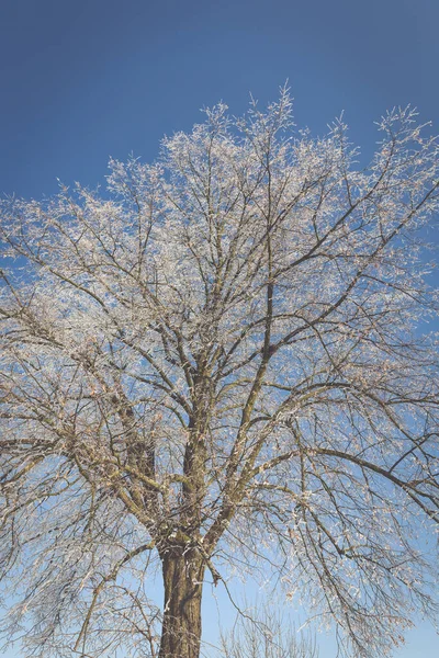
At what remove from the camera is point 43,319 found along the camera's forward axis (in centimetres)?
719

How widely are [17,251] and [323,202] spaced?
381cm

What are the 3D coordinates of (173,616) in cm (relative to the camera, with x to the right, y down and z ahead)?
(-44, 278, 593)

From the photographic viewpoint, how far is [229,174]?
8492mm

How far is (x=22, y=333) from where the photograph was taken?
7324 mm

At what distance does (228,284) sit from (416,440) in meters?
3.00

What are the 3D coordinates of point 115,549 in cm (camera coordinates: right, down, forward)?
(-111, 236, 656)

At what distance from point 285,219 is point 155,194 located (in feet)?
5.81

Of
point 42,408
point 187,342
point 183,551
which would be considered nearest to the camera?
point 42,408

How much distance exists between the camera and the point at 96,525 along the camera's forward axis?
6445 mm

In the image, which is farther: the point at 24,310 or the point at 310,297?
the point at 310,297

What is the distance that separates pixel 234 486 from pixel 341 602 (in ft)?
6.20

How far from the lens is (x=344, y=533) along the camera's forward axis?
6773 millimetres

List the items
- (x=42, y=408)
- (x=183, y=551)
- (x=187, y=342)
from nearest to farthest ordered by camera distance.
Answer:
(x=42, y=408) → (x=183, y=551) → (x=187, y=342)

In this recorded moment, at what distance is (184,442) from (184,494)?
54cm

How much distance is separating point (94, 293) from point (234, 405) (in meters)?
2.36

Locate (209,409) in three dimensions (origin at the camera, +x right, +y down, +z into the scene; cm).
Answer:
(-12, 91, 695)

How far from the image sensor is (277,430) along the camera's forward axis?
21.5 feet

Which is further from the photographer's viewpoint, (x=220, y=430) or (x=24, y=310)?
(x=220, y=430)

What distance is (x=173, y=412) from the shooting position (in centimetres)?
744

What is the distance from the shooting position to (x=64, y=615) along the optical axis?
717cm

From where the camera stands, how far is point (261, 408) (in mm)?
7988

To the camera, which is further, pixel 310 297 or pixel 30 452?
pixel 310 297
